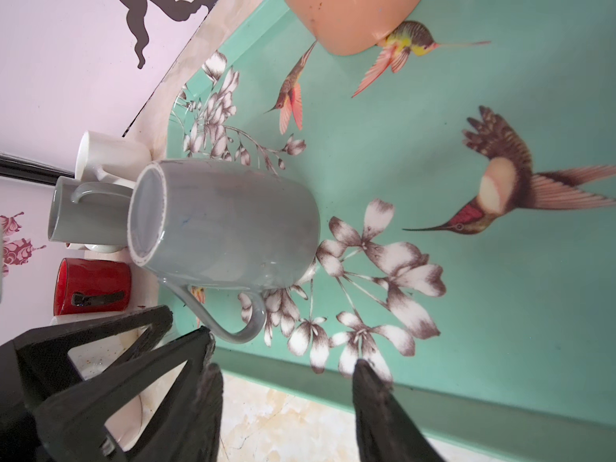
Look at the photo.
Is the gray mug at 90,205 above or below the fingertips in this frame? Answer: above
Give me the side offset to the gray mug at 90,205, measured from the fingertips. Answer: 0.255 meters to the left
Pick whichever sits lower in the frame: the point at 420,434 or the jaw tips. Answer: the point at 420,434
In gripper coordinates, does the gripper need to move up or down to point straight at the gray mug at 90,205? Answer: down
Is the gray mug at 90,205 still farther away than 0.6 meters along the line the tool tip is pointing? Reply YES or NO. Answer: NO
